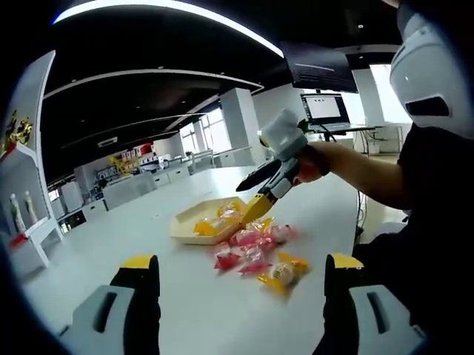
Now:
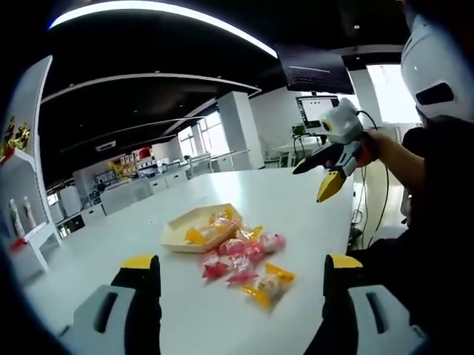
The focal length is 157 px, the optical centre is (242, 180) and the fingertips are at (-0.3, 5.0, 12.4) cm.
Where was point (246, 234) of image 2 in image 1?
[256, 226]
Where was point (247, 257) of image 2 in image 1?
[260, 247]
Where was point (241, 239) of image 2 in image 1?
[253, 230]
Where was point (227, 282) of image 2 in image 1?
[240, 272]
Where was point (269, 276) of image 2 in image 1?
[283, 265]
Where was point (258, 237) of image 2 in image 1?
[268, 228]
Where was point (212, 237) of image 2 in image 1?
[223, 228]
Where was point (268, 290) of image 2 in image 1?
[284, 277]
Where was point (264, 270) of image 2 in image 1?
[277, 259]
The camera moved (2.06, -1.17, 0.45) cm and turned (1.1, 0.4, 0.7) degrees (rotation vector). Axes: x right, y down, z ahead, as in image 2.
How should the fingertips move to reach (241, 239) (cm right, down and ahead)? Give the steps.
Match in image 1: (253, 230)
Lens distortion: small
With the camera's turn undone = (253, 230) rotated by (-1.1, -0.4, -0.7) degrees = (253, 233)
Shift in x = 253 - 241 = 12 px
Pixels from centre = 253 - 242 = 11 px
Depth = (focal length · move right - pixels from centre · move ahead) / shift = (157 · 2.06 - 11 · 0.45) / 12 = (323.42 - 4.95) / 12 = 318.47 / 12 = 26.5 cm
Right of the camera ≈ 0.0 cm
Down from the camera ≈ 10.7 cm
From the fingertips = (right, down, depth) - fingertips = (0.0, 10.7, 26.5) - (-0.3, 5.0, 12.4) = (0.3, 5.7, 14.1) cm
Between the fingers? no
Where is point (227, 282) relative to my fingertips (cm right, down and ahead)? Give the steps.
Match in image 1: (240, 272)
Lens distortion: too large to triangulate
Estimated depth ≈ 19.5 cm
Right of the camera ≈ -2.1 cm
Down from the camera ≈ 15.1 cm
From the fingertips = (right, down, depth) - fingertips = (-2.1, 15.1, 19.5) - (-0.3, 5.0, 12.4) = (-1.8, 10.1, 7.1) cm
Between the fingers? no
